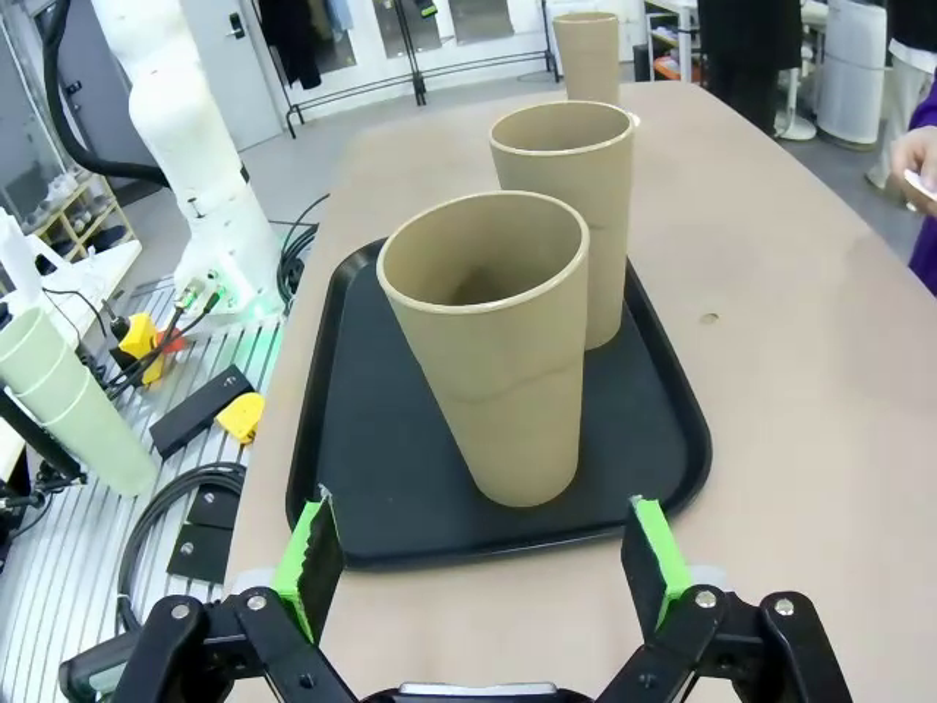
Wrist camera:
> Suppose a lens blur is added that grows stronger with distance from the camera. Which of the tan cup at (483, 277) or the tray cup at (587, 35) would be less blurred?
The tan cup
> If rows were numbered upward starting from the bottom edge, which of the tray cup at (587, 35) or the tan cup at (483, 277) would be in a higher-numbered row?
The tray cup
